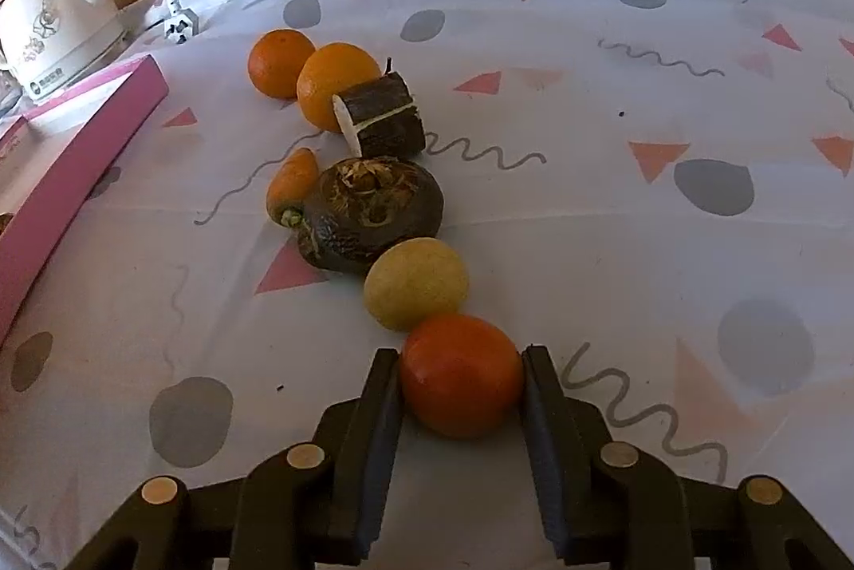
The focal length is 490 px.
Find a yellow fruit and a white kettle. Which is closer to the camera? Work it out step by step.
Yellow fruit: at (419, 281), depth ≈ 12.6 cm
White kettle: at (69, 4), depth ≈ 35.0 cm
Compare the depths: 12.6 < 35.0
Answer: yellow fruit
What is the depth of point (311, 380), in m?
0.129
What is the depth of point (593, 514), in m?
0.067
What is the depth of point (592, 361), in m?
0.121
